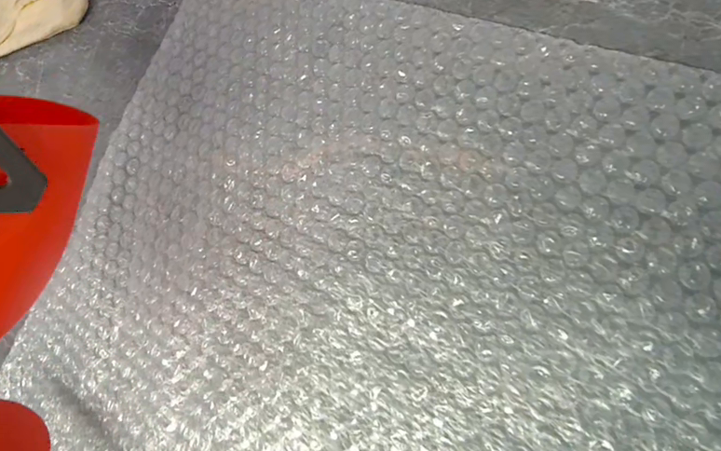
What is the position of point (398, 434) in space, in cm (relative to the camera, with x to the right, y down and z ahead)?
(1.2, 8.0, 28.1)

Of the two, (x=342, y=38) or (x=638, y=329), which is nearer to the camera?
(x=638, y=329)

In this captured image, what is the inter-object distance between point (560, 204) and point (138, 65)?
10.69 inches

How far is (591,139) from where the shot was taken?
279 mm

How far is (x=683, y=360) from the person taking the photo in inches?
10.00

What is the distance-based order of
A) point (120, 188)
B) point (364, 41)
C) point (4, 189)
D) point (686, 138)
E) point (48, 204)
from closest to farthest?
1. point (4, 189)
2. point (48, 204)
3. point (686, 138)
4. point (364, 41)
5. point (120, 188)

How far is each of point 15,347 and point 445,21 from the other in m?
0.316

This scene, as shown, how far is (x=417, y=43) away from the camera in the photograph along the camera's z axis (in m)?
0.317

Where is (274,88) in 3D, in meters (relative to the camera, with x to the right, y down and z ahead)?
(-0.050, -0.072, 0.345)

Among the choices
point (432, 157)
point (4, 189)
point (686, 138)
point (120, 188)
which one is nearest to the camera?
point (4, 189)

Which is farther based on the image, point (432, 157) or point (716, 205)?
point (432, 157)

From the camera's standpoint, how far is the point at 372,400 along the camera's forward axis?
287 millimetres

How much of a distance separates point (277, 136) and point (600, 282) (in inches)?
6.45

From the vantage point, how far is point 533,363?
269 millimetres

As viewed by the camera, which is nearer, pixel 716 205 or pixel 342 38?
pixel 716 205

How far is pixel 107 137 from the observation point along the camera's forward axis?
389mm

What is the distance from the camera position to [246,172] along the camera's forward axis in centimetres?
33.9

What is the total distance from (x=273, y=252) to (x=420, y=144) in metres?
0.088

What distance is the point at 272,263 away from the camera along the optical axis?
0.321 m

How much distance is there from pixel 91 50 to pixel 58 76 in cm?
3.5

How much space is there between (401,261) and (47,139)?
0.533 ft

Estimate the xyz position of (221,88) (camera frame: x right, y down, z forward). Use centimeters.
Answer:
(-8.4, -7.7, 35.9)

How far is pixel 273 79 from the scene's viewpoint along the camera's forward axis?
1.136 feet
